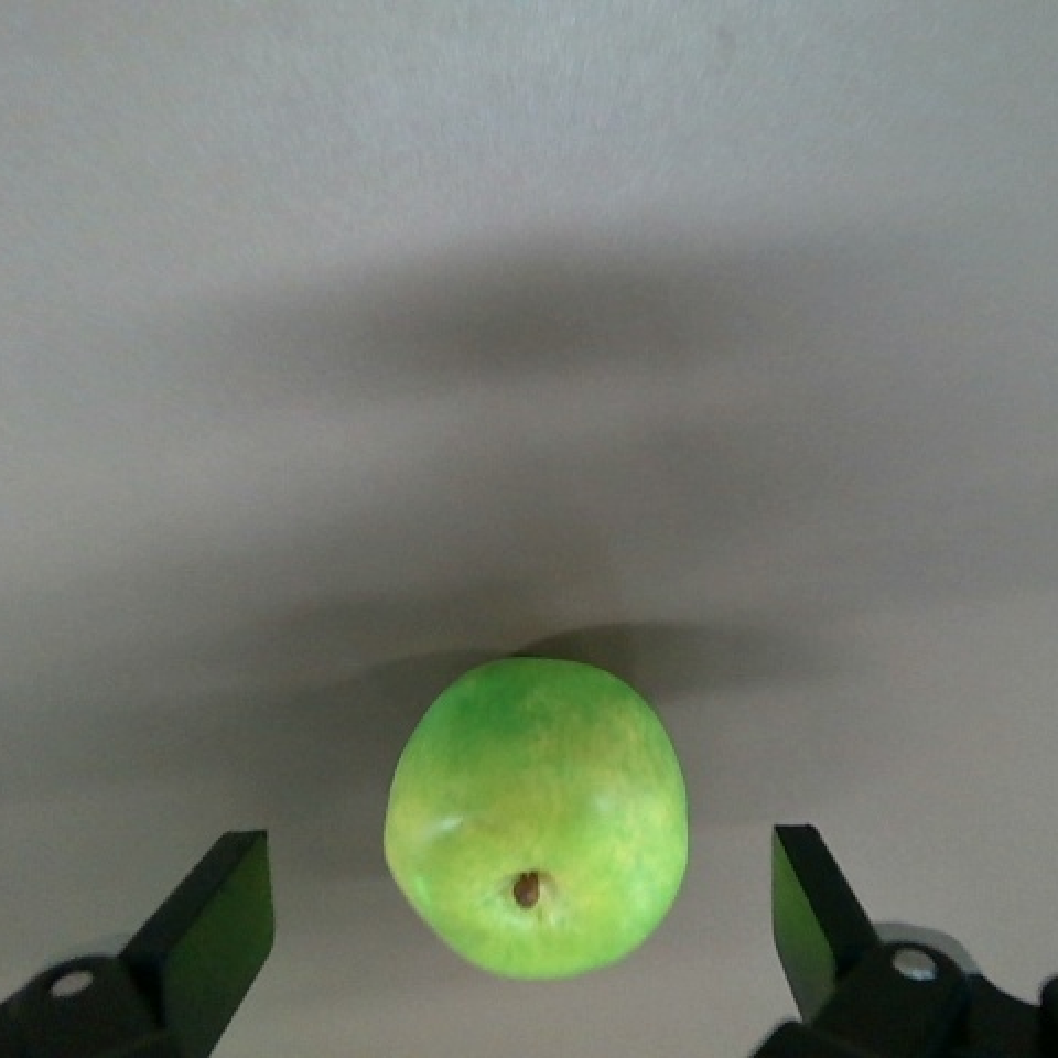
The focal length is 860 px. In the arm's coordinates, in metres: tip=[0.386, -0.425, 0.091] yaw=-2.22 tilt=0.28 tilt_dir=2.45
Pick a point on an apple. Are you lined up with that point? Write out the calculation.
Apple: at (536, 814)
Going straight down, the gripper lands at: (541, 607)
Error right in the image ≈ -0.001 m
Error up in the image ≈ -0.026 m
Image right, in the arm's axes = (cos(yaw), sin(yaw)) = (cos(-2.22), sin(-2.22)) = (-0.605, -0.797)
Image up, in the arm's axes = (-sin(yaw), cos(yaw)) = (0.797, -0.605)
Move = error right * image right + error up * image up = -0.001 * (-0.605, -0.797) + (-0.026) * (0.797, -0.605) = (-0.020, 0.017) m
New position = tip + move = (0.386, -0.425) + (-0.020, 0.017) = (0.366, -0.408) m
Distance to move = sqrt((-0.020)^2 + 0.017^2) = 0.026 m
Lined up (within 0.02 m)? 0.026 >= 0.02, so no
